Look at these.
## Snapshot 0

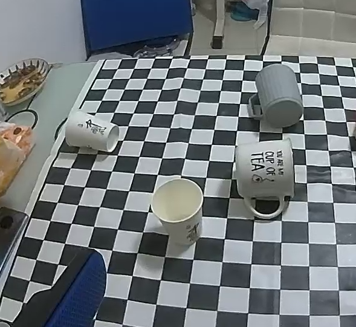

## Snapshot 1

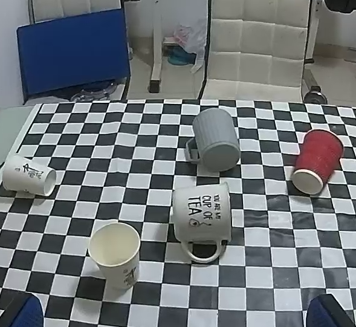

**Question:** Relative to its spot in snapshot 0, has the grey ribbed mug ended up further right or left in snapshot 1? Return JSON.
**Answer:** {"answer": "left"}

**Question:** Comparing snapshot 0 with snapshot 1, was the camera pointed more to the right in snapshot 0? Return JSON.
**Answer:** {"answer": "no"}

